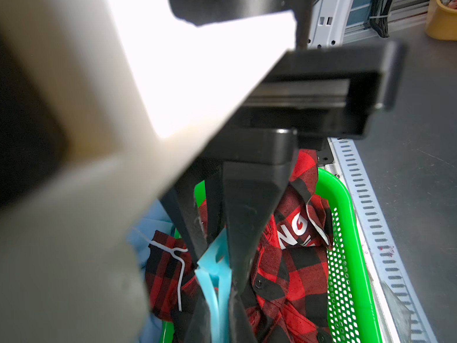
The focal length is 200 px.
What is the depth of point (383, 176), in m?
0.373
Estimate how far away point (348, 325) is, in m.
0.239
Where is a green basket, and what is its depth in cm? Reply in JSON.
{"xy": [352, 314], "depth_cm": 23.9}
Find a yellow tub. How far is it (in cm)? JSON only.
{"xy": [449, 24], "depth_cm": 45.3}
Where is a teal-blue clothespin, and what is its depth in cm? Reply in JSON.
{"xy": [212, 273], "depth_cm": 8.4}
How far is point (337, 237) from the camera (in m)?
0.276
